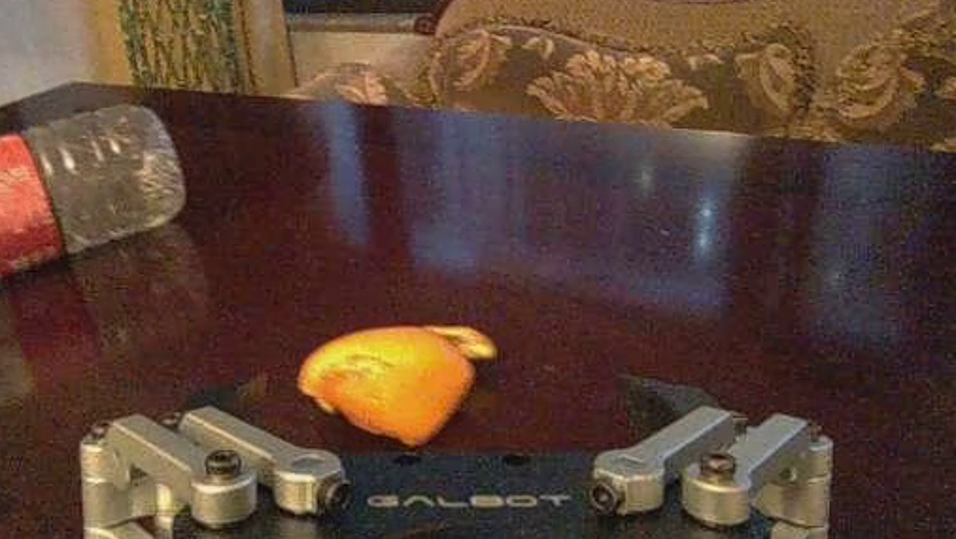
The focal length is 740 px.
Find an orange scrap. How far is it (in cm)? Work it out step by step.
Location: (392, 382)
Edges: (336, 338), (463, 401)
Span in the image = sqrt((463 - 336)**2 + (401 - 338)**2) = 142 px
Actual span ~ 4.3 cm
Distance from the camera = focal length * actual span / span in the image = 740 * 4.3 / 142 = 22.4 cm
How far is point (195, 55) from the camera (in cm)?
183.5
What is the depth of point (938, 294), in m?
0.27
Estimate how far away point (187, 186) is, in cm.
42.6
